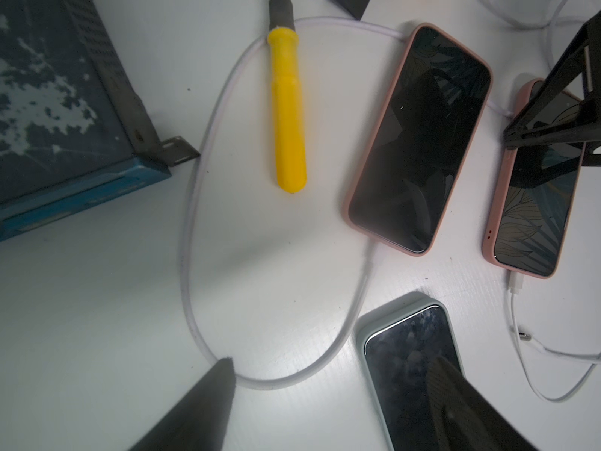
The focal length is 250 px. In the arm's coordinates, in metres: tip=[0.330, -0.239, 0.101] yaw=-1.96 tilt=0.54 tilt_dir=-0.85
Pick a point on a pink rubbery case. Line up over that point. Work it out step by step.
Pink rubbery case: pixel (344, 210)
Where the gripper would land: (299, 302)
Offset right in the image ≈ 0.030 m
Offset up in the image ≈ 0.060 m
Image right, in the arm's axes = (cos(yaw), sin(yaw)) = (cos(-1.96), sin(-1.96)) = (-0.379, -0.925)
Image up, in the arm's axes = (-sin(yaw), cos(yaw)) = (0.925, -0.379)
Move = offset right × image right + offset up × image up = 0.030 × (-0.379, -0.925) + 0.060 × (0.925, -0.379) = (0.044, -0.050) m
Target = tip + move = (0.330, -0.239) + (0.044, -0.050) = (0.374, -0.289) m
Length of the move = √(0.044² + (-0.050)²) = 0.067 m
Lined up already (within 0.02 m)? 0.067 ≥ 0.02, so no
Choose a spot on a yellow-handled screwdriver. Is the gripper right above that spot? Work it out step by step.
Yellow-handled screwdriver: pixel (282, 35)
Where the gripper would land: (299, 302)
Offset right in the image ≈ -0.013 m
Offset up in the image ≈ 0.159 m
Image right, in the arm's axes = (cos(yaw), sin(yaw)) = (cos(-1.96), sin(-1.96)) = (-0.379, -0.925)
Image up, in the arm's axes = (-sin(yaw), cos(yaw)) = (0.925, -0.379)
Move = offset right × image right + offset up × image up = -0.013 × (-0.379, -0.925) + 0.159 × (0.925, -0.379) = (0.152, -0.048) m
Target = tip + move = (0.330, -0.239) + (0.152, -0.048) = (0.482, -0.287) m
Length of the move = √(0.152² + (-0.048)²) = 0.159 m
Lined up (within 0.02 m)? 0.159 ≥ 0.02, so no
